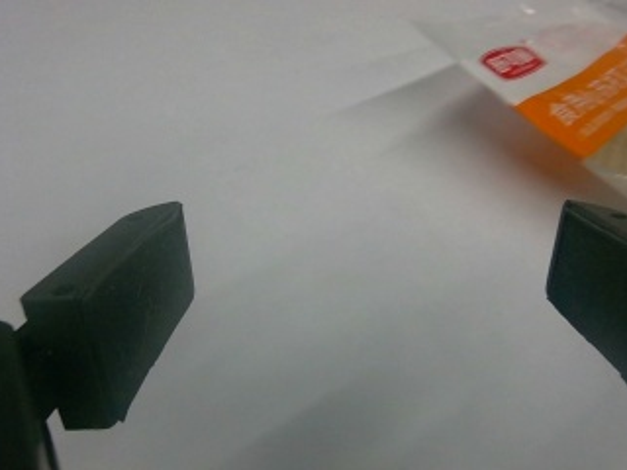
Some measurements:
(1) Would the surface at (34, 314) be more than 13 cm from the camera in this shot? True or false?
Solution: False
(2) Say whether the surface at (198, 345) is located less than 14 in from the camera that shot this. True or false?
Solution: True
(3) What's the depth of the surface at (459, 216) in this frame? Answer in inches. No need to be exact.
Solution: Approximately 7 in
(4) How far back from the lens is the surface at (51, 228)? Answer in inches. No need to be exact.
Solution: Approximately 7 in
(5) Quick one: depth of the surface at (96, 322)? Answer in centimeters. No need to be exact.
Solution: Approximately 7 cm
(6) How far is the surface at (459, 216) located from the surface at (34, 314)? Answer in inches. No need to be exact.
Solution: Approximately 6 in
